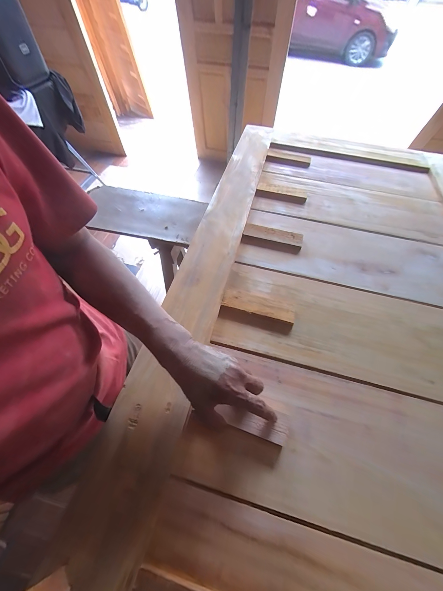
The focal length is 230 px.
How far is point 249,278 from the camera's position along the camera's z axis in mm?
527

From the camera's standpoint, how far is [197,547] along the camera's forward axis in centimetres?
28.8

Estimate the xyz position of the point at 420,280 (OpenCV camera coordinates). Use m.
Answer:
(0.461, -0.035, 0.531)

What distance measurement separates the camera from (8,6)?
0.958m

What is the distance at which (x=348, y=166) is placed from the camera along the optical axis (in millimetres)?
817

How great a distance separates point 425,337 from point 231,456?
1.429ft

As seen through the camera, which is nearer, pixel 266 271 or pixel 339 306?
pixel 339 306

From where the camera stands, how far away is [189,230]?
65.0cm

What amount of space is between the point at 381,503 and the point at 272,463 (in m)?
0.154

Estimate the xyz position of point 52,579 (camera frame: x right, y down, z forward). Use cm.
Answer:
(-18.4, 31.0, 24.9)

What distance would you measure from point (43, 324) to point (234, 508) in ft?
1.113

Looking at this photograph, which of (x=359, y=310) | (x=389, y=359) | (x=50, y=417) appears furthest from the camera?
(x=359, y=310)

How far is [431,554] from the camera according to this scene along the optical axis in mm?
290

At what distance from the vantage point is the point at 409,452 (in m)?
0.351

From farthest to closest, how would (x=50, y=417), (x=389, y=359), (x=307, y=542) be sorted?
(x=389, y=359) > (x=307, y=542) > (x=50, y=417)

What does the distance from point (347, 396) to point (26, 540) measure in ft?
4.843

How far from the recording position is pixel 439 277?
53.8 centimetres

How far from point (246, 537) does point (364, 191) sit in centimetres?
88.9

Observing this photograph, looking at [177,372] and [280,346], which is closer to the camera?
[177,372]

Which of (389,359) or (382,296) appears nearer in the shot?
(389,359)

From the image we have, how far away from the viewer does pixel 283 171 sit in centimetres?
78.8

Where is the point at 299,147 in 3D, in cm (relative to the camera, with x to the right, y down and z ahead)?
(29.5, -56.2, 87.0)

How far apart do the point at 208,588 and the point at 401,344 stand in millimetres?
475
